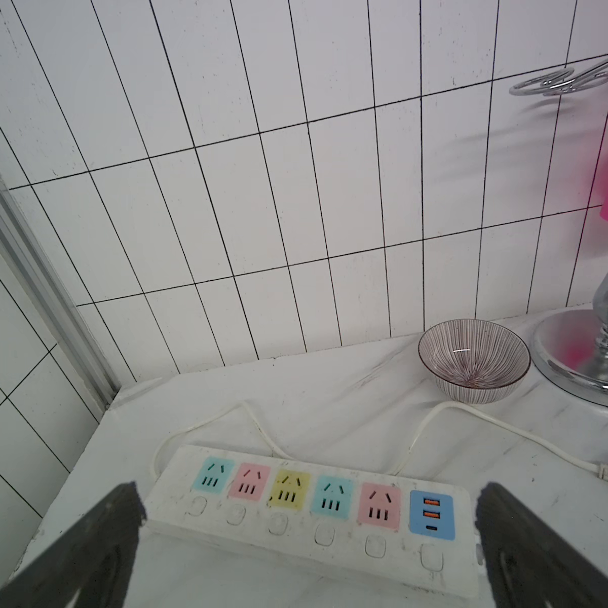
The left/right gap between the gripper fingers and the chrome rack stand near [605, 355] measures thirty-three centimetres right.
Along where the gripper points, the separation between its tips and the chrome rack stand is twenty-five centimetres.
